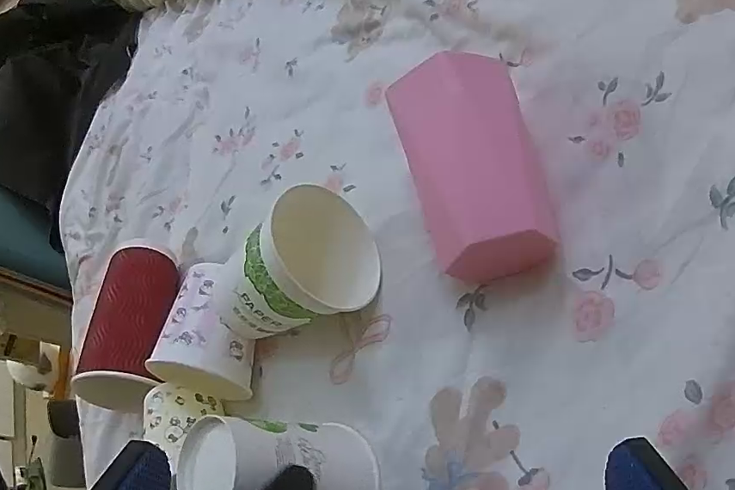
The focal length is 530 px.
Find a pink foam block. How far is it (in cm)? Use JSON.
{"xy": [459, 123], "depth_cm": 21.8}
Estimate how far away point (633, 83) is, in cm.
21.5
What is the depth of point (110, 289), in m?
0.379
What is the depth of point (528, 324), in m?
0.227
